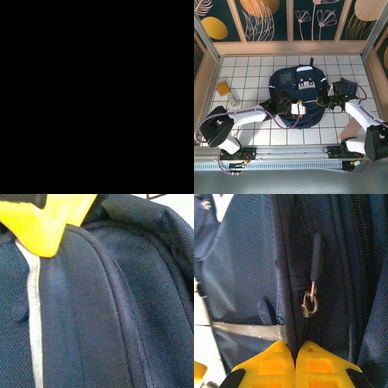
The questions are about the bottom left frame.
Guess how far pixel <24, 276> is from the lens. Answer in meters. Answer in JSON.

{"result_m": 0.175}

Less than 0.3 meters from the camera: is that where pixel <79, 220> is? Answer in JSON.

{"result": true}

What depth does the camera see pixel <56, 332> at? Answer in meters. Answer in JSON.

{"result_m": 0.136}

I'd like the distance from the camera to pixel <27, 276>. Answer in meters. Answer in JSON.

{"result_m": 0.170}

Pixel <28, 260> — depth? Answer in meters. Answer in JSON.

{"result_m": 0.169}

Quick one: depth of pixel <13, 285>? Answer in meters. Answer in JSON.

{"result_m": 0.179}

